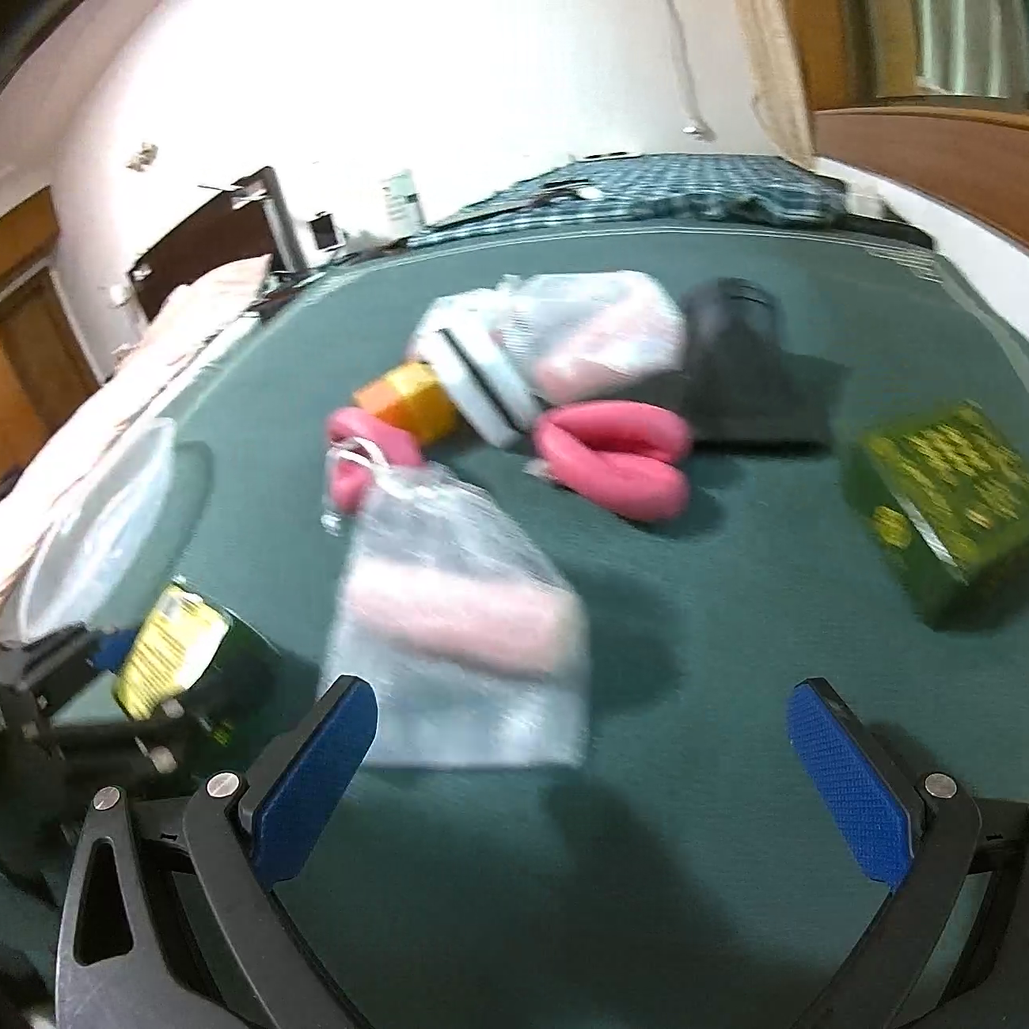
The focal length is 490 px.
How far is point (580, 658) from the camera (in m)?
0.150
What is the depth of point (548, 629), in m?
0.128
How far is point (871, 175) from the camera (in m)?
0.497
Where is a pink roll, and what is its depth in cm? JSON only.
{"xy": [611, 452], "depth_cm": 18.5}
